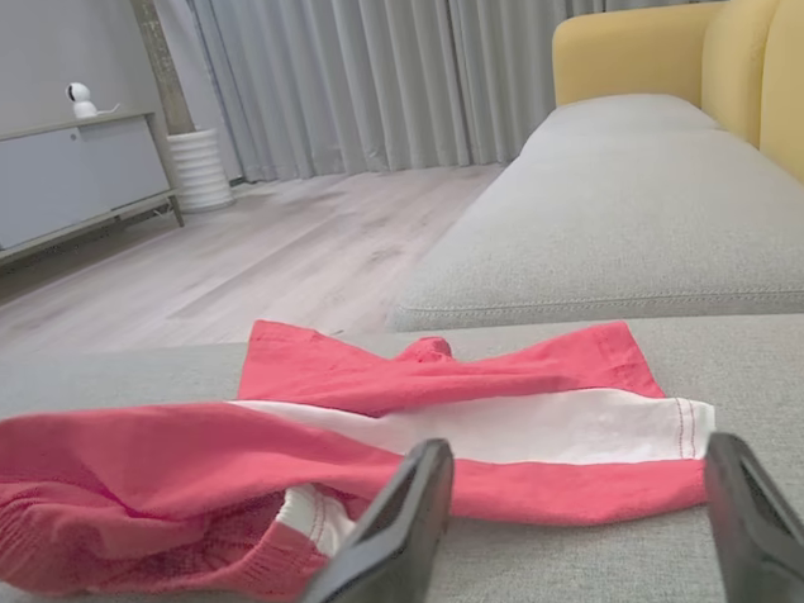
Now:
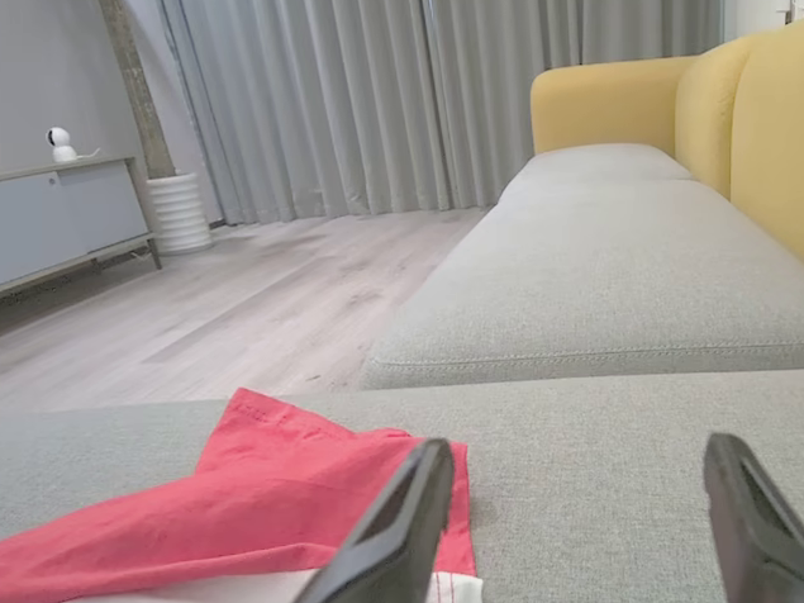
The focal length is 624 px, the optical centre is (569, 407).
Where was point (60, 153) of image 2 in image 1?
[80, 109]
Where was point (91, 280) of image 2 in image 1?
[115, 238]
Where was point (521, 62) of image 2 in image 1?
[542, 15]
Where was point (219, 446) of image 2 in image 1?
[253, 379]
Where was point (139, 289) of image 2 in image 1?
[163, 246]
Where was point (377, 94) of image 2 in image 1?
[396, 45]
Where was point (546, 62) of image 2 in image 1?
[568, 11]
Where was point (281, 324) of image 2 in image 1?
[304, 280]
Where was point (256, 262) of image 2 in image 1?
[277, 219]
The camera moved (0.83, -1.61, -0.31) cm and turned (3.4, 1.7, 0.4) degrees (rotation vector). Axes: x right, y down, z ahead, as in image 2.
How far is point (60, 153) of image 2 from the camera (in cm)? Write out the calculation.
Same point in image 1: (80, 109)
Lens distortion: too large to triangulate
Depth ≈ 246.1 cm
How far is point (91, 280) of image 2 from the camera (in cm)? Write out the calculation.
Same point in image 1: (115, 238)
Lens distortion: too large to triangulate
Depth ≈ 273.3 cm
